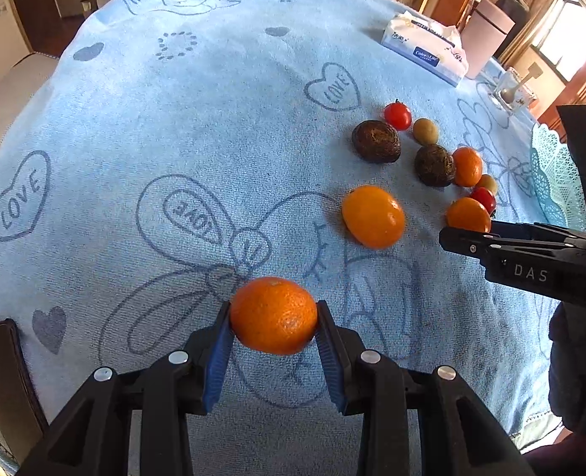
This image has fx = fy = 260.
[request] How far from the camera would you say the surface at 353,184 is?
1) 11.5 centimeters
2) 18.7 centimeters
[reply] 2)
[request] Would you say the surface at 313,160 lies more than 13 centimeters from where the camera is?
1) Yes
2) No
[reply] 1)
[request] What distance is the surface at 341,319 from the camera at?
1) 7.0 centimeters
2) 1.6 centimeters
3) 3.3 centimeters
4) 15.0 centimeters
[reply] 4)
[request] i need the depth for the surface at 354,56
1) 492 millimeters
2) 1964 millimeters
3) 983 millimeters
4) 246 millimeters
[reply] 4)
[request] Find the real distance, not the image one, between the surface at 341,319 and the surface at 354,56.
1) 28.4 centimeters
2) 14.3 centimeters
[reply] 1)
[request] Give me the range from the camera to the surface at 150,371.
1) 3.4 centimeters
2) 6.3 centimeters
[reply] 2)
